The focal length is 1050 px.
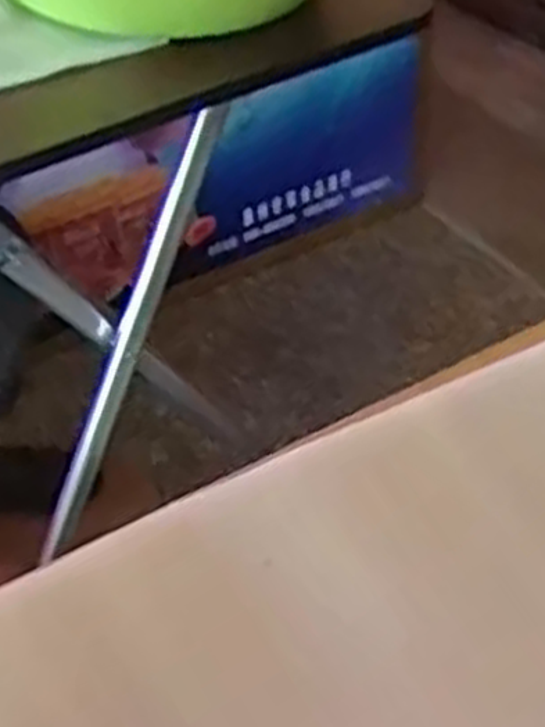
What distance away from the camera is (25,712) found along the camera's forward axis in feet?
1.350

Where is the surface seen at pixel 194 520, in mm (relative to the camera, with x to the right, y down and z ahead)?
(-30, 61, 408)

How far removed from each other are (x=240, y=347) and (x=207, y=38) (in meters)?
0.933

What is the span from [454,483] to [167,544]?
0.121m

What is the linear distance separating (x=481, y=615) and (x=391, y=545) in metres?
0.053

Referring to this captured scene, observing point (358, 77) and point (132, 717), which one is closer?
point (132, 717)

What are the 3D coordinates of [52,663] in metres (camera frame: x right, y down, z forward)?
(-0.085, 0.117, 0.408)

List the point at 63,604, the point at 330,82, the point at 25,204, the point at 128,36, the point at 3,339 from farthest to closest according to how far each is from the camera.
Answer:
the point at 330,82
the point at 25,204
the point at 3,339
the point at 128,36
the point at 63,604

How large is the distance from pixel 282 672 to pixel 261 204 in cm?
129.1

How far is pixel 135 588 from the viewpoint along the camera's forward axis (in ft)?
1.330

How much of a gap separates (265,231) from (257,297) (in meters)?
0.109

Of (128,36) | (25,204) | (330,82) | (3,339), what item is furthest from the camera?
(330,82)

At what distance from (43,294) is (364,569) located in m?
0.579

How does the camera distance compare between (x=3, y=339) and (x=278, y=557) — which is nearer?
(x=278, y=557)

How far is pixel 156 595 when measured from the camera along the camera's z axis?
41.0 cm

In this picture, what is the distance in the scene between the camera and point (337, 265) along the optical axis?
179.5 cm

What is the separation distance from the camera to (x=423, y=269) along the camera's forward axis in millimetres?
1827

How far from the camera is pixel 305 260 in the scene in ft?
5.838

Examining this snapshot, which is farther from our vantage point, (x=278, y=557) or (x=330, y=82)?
(x=330, y=82)

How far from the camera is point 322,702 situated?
1.447ft

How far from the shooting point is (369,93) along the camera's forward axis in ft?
5.352

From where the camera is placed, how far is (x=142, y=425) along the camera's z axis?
5.091 ft

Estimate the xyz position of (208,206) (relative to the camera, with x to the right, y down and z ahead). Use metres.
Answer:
(-0.088, -0.223, 1.604)
